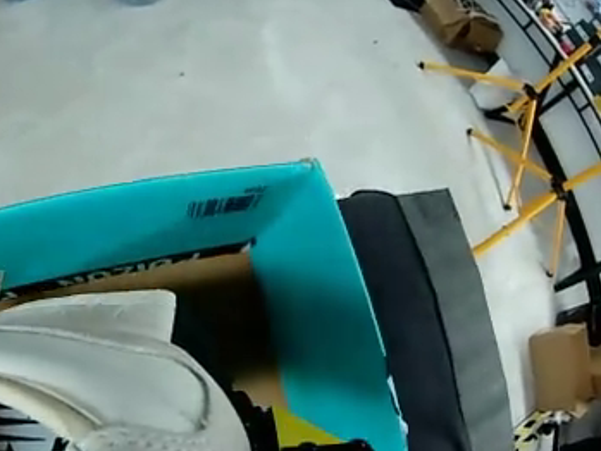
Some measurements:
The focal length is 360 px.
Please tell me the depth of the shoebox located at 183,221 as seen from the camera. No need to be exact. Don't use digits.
twenty centimetres

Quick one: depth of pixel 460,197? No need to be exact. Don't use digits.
one hundred sixty-five centimetres

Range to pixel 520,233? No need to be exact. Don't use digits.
one hundred seventy-seven centimetres

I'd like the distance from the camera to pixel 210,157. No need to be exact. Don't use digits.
one hundred twenty-four centimetres

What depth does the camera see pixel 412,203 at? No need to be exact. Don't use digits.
forty-three centimetres

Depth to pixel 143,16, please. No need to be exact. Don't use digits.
one hundred forty-two centimetres

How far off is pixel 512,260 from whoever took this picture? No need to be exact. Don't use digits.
one hundred sixty-five centimetres

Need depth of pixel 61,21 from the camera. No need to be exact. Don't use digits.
one hundred twenty-six centimetres

